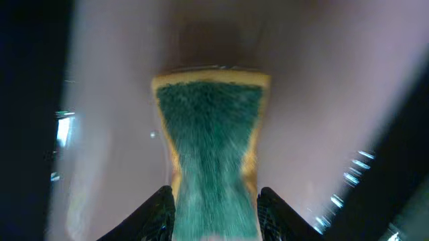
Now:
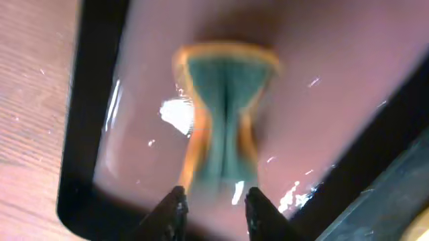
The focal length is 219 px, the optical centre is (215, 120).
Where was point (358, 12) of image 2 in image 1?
[325, 14]
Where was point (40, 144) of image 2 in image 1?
out of view
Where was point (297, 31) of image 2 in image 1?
[260, 41]
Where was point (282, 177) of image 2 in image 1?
hidden
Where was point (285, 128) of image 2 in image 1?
[263, 154]
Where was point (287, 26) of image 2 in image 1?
[248, 36]
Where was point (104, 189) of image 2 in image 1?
out of view
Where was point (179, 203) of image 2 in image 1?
on the gripper
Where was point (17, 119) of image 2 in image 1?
out of view
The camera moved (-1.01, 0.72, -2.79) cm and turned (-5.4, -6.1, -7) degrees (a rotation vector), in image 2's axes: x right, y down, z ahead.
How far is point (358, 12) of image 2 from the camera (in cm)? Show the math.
Match in image 1: (325, 14)
Lens distortion: small
Without the rotation = (325, 14) rotated by (5.4, 6.1, 7) degrees = (378, -3)
Parallax in x = 378 - 358 = 20 px
Pixels from centre = 378 - 215 = 163 px
Depth = (focal length × move right - pixels from centre × move ahead) / parallax = (219 × (-1.01) - 163 × (-2.79)) / 20 = (-221.19 - (-454.77)) / 20 = 233.58 / 20 = 11.7 cm
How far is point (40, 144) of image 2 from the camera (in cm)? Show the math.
Match in image 1: out of view, so can't triangulate
Depth ≈ 19.6 cm
